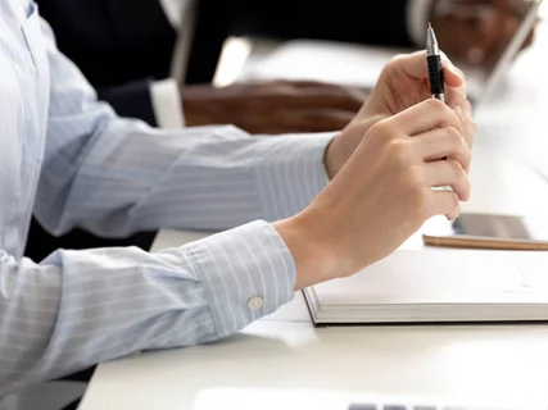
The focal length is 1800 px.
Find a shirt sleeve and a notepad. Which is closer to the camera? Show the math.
Shirt sleeve: at (163, 169), depth ≈ 146.9 cm
Notepad: at (458, 287), depth ≈ 126.6 cm
Compare the depths: 126.6 < 146.9
Closer to the camera: notepad
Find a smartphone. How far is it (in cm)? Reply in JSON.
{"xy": [506, 232], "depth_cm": 137.2}
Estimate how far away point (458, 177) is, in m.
1.22
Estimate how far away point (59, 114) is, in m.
1.51
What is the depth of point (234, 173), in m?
1.43
